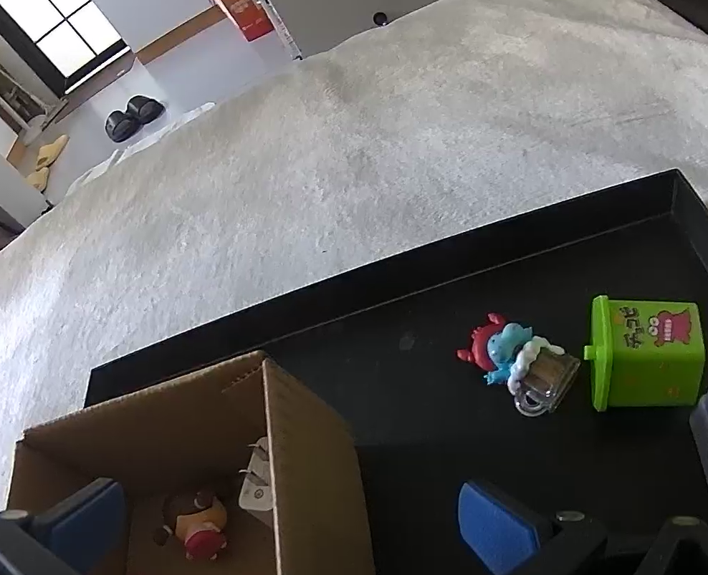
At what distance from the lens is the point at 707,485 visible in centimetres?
18.7

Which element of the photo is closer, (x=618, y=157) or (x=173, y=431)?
(x=173, y=431)

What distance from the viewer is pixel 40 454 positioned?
0.753 feet

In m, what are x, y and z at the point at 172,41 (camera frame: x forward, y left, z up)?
(2.266, 0.822, 1.208)

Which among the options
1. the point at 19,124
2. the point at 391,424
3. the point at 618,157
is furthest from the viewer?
the point at 19,124

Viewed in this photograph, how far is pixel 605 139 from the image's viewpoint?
13.19 inches

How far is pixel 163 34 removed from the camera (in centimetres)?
224.7

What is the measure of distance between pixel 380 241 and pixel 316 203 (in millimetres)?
80

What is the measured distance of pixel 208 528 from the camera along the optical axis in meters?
0.228

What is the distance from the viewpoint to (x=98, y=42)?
254.3cm

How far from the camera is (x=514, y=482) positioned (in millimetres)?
224

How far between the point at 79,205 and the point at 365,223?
1.390 feet

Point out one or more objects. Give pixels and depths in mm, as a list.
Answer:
- open cardboard box (193, 452): 240 mm

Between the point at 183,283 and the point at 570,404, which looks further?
the point at 183,283

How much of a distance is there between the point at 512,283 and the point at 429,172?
130mm

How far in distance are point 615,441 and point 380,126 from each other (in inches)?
12.60

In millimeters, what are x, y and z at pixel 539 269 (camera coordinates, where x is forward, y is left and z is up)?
(287, -104, 12)

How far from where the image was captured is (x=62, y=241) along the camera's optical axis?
1.885ft
